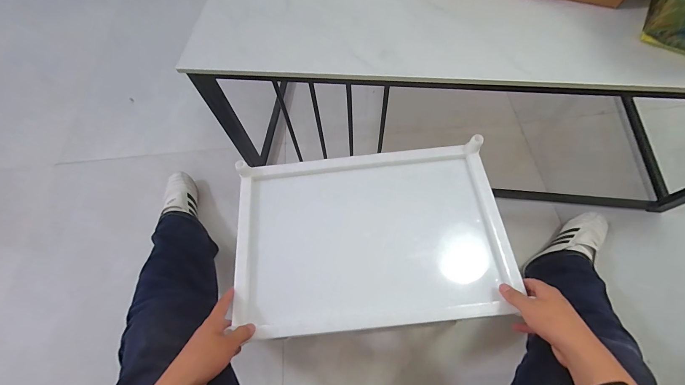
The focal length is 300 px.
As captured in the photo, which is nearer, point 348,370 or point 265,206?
point 265,206

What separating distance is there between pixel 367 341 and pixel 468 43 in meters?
0.672

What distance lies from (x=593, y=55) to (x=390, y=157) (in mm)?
381

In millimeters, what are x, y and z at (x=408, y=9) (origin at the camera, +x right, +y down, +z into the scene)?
(125, -348, 564)

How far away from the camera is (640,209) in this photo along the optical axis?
2.766ft

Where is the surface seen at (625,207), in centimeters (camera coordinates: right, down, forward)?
(83.1, 4.3, 86.7)

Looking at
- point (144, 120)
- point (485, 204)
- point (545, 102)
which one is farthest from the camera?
point (144, 120)

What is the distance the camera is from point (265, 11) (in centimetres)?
58.5

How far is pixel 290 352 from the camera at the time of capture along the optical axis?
0.710m

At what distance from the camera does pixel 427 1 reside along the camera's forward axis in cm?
56.3

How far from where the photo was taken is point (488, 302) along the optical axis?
17.61 inches

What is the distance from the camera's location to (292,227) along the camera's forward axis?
512 mm

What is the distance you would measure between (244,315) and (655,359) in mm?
897

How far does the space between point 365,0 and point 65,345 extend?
1098 millimetres

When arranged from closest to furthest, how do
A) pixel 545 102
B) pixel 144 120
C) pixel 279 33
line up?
pixel 279 33
pixel 545 102
pixel 144 120

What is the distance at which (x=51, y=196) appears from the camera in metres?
0.869

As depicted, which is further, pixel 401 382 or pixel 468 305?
pixel 401 382

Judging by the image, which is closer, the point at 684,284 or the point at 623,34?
the point at 623,34

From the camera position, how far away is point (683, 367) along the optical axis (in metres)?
0.687

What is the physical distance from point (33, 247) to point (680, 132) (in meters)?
2.144

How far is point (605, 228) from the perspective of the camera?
29.52 inches

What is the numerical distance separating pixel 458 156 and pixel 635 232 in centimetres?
71.3

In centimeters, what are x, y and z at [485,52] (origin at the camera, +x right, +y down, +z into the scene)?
(25.2, -24.6, 52.0)
